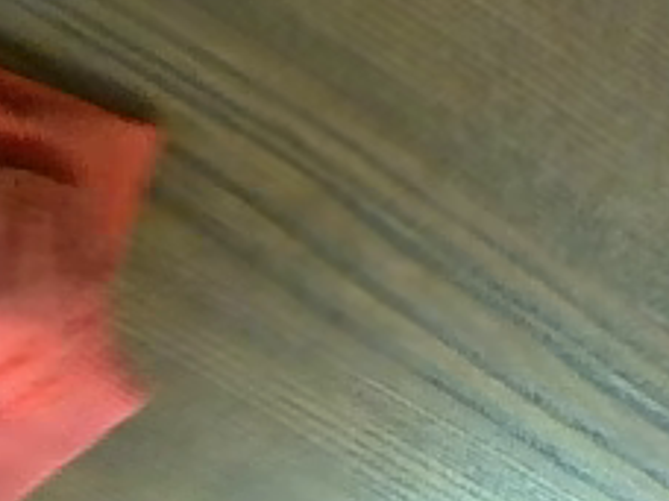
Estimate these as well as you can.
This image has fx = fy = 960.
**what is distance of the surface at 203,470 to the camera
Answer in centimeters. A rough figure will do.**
About 21cm.

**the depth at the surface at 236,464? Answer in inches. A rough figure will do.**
About 8in from the camera.

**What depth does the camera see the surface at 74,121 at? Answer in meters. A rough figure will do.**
About 0.19m from the camera.

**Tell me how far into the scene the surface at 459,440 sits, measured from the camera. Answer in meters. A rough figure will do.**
The camera is 0.21m from the surface at 459,440.

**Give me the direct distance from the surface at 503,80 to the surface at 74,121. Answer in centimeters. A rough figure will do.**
My estimate is 9cm.

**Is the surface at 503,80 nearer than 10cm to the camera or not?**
No.

